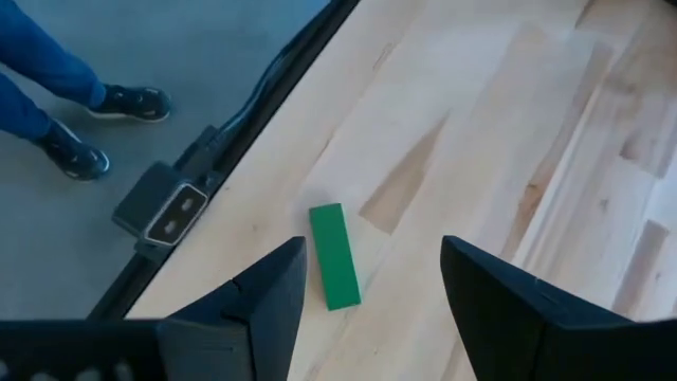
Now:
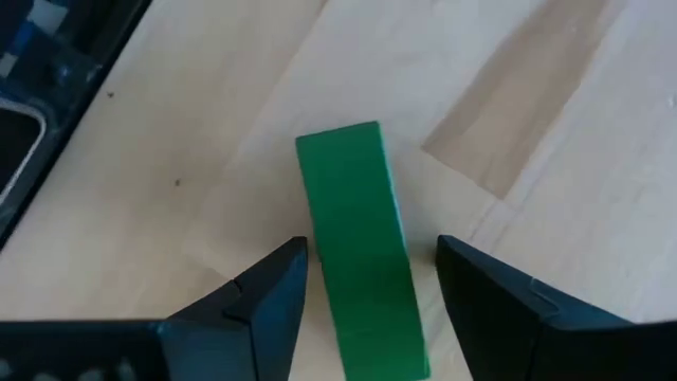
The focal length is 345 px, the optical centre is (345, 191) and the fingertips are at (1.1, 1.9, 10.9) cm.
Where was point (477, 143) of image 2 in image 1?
[380, 212]
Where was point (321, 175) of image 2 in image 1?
[319, 224]
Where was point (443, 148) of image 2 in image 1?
[367, 213]
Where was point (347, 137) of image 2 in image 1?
[329, 208]
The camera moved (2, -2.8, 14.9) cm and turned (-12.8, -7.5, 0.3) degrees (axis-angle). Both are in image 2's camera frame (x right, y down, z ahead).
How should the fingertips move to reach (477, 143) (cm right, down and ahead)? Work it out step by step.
In image 1: (380, 212)
Lens distortion: small
Corrected for the turn = (380, 212) rotated by (12.8, 7.5, -0.3) degrees = (427, 134)
Disparity in x = 427 - 477 = -50 px
Pixels from centre = 427 - 345 = 82 px
Depth = (focal length * move right - pixels from centre * move ahead) / disparity = (345 * 2 - 82 * 14.9) / (-50) = (690 - 1221.8) / (-50) = -531.8 / (-50) = 10.6 cm
Right of the camera = (x - centre x) * depth / focal length = (477 - 345) * 10.6 / 345 = 4.1 cm
Down from the camera = (y - centre y) * depth / focal length = (143 - 191) * 10.6 / 345 = -1.5 cm
From the fingertips = (right, down, depth) - fingertips = (4.1, -1.5, 10.6) - (1.1, 1.9, 10.9) = (3.0, -3.4, -0.3) cm
Would the fingertips close on that exact spot? no
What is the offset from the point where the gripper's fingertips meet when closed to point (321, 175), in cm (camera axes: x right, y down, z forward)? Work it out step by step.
In image 1: (319, 224)
Lens distortion: small
Corrected for the turn = (319, 224) rotated by (12.8, 7.5, -0.3) degrees = (364, 146)
Disparity in x = 364 - 321 = 43 px
Pixels from centre = 364 - 345 = 19 px
Depth = (focal length * move right - pixels from centre * move ahead) / disparity = (345 * 2 - 19 * 14.9) / 43 = (690 - 283.1) / 43 = 406.9 / 43 = 9.5 cm
Right of the camera = (x - centre x) * depth / focal length = (321 - 345) * 9.5 / 345 = -0.7 cm
Down from the camera = (y - centre y) * depth / focal length = (175 - 191) * 9.5 / 345 = -0.4 cm
From the fingertips = (right, down, depth) - fingertips = (-0.7, -0.4, 9.5) - (1.1, 1.9, 10.9) = (-1.8, -2.3, -1.4) cm
Would the fingertips close on that exact spot? no
